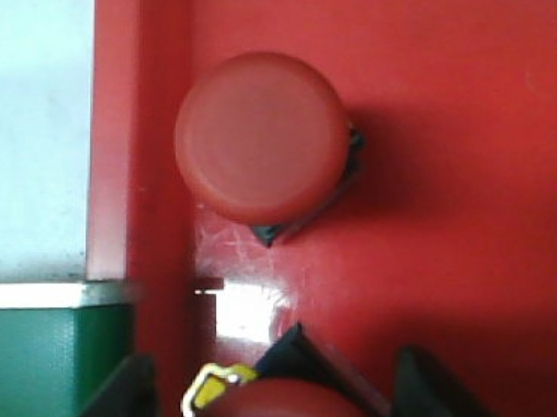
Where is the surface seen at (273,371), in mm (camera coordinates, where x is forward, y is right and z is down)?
(121, -1, 27)

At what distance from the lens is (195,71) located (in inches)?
9.56

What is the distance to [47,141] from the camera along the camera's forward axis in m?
0.25

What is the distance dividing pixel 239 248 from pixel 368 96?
0.06m

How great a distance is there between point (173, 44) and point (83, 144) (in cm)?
4.6

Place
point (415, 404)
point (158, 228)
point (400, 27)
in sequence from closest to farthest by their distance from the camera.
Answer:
point (415, 404) → point (158, 228) → point (400, 27)

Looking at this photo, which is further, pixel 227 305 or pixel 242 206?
pixel 227 305

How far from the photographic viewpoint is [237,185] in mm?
164

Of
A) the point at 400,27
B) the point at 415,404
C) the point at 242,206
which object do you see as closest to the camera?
the point at 415,404

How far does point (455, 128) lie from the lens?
0.24 m

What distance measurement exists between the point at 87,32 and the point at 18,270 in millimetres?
84

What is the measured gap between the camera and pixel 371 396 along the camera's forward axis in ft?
0.40

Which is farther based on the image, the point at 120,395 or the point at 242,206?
the point at 242,206

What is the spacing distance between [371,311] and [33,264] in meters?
0.11

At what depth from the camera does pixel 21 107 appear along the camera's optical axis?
9.89 inches

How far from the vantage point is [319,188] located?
164 mm

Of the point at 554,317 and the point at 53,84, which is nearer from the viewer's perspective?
the point at 554,317

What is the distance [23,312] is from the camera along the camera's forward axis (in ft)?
0.56

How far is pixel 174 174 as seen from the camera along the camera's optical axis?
0.755ft

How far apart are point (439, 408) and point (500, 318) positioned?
141 millimetres

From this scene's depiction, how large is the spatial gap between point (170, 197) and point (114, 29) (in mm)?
52

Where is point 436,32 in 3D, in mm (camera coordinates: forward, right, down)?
(239, 51, -57)

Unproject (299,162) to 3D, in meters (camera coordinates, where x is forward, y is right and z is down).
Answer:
(0.164, 0.005, -0.010)
